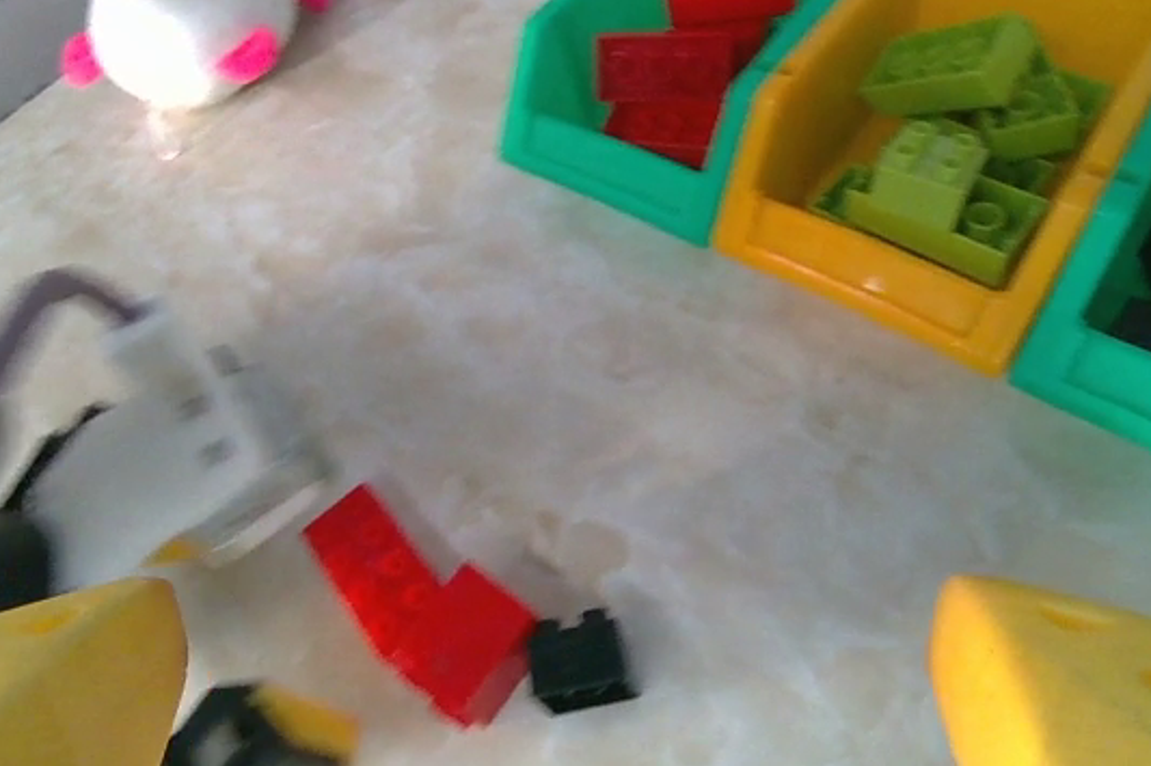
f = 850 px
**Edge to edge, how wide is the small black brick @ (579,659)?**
Approximately 3 cm

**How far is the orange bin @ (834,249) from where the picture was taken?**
Approximately 33 cm

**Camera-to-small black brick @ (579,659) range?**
Approximately 27 cm

